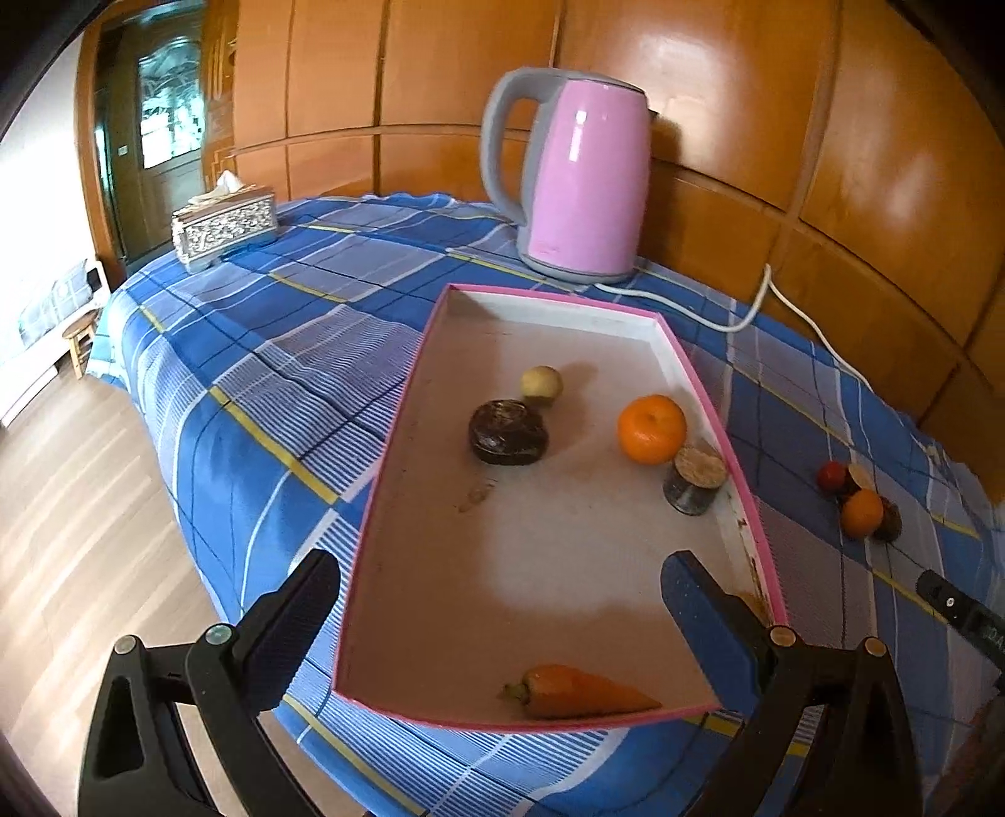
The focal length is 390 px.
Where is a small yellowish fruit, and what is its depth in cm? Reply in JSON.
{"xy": [541, 383], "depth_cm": 23.7}
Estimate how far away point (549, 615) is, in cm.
15.8
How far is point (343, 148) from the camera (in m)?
0.65
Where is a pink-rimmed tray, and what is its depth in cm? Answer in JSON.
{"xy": [402, 439], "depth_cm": 20.3}
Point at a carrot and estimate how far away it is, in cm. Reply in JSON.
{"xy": [581, 692], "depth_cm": 11.8}
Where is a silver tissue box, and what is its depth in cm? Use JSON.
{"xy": [225, 222], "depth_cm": 40.7}
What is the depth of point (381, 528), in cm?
16.7
